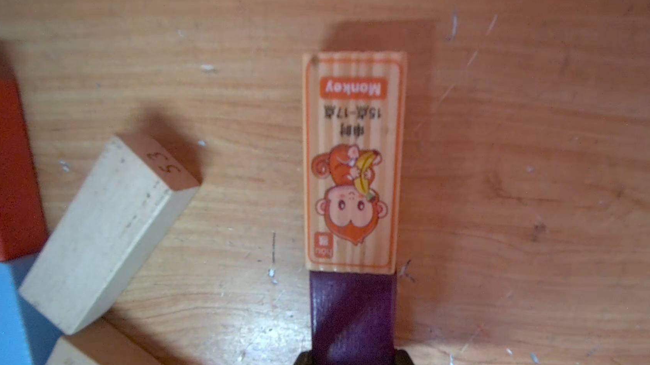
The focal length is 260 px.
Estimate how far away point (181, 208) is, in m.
0.10
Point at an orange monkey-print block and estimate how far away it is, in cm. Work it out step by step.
Pixel: (355, 83)
Opposite edges: (304, 162), (400, 162)
Size in the image = 400 - 304 = 96 px
Real size ≈ 2.7 cm
Depth = focal length * real size / size in the image = 260 * 2.7 / 96 = 7.3 cm
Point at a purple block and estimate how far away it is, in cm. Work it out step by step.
Pixel: (352, 299)
Opposite edges: (312, 350), (393, 353)
Size in the image = sqrt((393 - 312)^2 + (353 - 350)^2) = 81 px
Real size ≈ 2.7 cm
Depth = focal length * real size / size in the image = 260 * 2.7 / 81 = 8.7 cm
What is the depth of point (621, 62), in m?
0.08
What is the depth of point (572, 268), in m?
0.09
